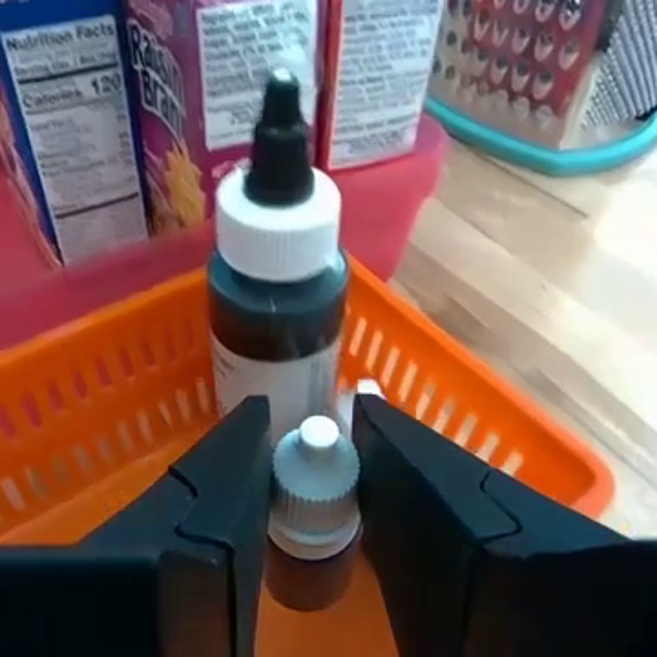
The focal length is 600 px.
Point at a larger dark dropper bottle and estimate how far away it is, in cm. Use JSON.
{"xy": [276, 263], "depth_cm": 12.5}
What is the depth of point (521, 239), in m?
0.28
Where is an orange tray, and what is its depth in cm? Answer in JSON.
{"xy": [0, 457], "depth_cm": 16.0}
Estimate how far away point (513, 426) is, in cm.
14.2
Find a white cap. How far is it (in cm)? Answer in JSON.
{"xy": [316, 458], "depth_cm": 9.2}
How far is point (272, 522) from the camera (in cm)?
9.7
